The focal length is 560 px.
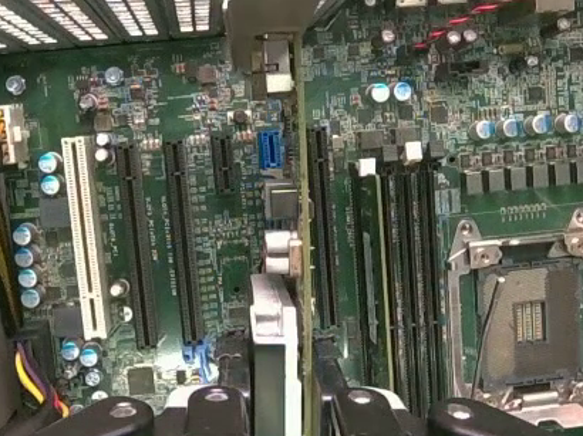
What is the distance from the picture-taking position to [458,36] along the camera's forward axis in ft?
0.790

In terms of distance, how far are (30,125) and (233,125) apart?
8.8 cm

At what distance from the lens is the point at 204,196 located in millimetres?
245

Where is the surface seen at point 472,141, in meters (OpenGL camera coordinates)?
(0.082, 0.035, -0.260)

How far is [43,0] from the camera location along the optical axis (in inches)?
5.98

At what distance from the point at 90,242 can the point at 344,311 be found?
0.384ft

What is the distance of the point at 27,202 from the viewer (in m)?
0.233

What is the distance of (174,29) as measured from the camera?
213mm

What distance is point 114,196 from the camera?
0.784 feet

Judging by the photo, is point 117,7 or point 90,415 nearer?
point 90,415

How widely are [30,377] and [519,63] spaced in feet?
0.802

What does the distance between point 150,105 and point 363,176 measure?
3.79 inches

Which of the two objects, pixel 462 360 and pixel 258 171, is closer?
pixel 258 171

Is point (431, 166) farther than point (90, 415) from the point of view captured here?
Yes

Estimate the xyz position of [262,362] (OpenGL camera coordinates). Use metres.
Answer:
(-0.007, -0.034, -0.134)

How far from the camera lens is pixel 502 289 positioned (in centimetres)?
27.0

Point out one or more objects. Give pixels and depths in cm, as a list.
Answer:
- open CPU socket (529, 328): 27.6 cm
- green motherboard (145, 110): 23.6 cm

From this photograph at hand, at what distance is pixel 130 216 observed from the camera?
0.233 metres
